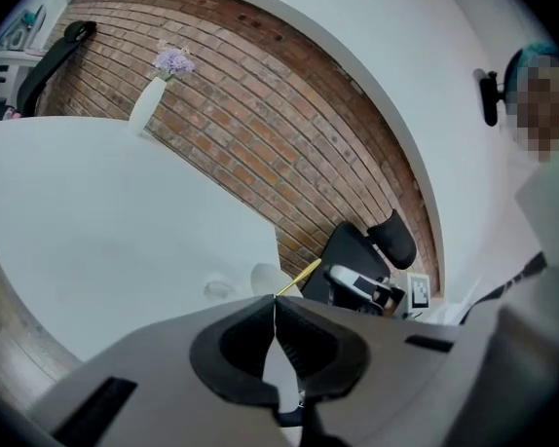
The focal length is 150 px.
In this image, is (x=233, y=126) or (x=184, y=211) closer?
(x=184, y=211)

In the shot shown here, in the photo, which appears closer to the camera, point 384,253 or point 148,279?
point 148,279

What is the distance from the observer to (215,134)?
0.493 m

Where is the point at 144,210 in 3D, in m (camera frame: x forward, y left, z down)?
(0.221, 0.258, -0.024)

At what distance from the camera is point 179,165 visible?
0.459 metres

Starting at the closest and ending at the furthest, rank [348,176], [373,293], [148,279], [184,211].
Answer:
[148,279], [373,293], [184,211], [348,176]

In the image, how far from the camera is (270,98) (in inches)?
18.05

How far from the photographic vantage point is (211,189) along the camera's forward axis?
1.657 ft

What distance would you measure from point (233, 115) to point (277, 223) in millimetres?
493

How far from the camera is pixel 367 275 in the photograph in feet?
2.329

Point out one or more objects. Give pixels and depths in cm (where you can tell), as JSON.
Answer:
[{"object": "cup", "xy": [265, 277]}, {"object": "brick wall", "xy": [285, 120], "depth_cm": 50.0}]

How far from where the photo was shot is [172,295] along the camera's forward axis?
0.163m

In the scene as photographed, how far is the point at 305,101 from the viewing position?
18.65 inches

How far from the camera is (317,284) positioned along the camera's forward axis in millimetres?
644

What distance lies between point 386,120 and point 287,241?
72.2cm

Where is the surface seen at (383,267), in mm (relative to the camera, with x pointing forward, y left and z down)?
(740, -602, 254)

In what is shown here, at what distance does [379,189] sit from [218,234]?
76.2 centimetres

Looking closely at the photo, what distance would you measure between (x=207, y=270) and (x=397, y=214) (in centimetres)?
73.7
